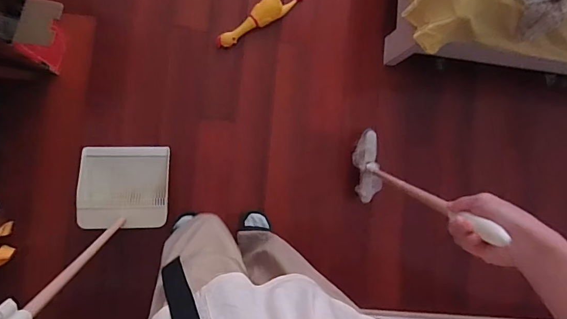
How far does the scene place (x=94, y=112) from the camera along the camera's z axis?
49.30 inches

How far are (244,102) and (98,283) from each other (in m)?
0.753

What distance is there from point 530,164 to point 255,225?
3.333ft

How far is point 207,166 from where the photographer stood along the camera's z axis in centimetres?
122.0

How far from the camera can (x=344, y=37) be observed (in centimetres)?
139.4

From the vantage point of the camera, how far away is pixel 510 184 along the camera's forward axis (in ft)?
4.859

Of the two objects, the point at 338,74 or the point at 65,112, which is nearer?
the point at 65,112

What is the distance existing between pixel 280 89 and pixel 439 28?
0.525m

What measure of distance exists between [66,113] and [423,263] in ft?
4.301

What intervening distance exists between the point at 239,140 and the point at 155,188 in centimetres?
31.0

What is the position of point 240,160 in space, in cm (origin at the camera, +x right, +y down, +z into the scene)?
(-14.0, 0.3, 128.0)

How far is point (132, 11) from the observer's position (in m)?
1.283

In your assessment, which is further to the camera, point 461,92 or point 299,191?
point 461,92

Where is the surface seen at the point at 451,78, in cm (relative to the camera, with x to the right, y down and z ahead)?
(61.0, -29.8, 148.3)

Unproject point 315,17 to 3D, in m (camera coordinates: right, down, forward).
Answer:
(0.111, -0.502, 1.391)

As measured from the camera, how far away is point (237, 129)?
1.277 metres

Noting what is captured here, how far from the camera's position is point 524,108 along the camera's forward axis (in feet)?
4.812

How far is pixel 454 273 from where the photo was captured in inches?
56.51

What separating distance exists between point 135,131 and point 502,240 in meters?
1.126

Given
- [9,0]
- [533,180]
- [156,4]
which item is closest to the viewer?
[9,0]

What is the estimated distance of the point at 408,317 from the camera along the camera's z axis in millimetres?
1279

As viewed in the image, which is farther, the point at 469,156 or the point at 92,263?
the point at 469,156

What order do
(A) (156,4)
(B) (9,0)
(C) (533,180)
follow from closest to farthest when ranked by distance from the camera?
(B) (9,0), (A) (156,4), (C) (533,180)
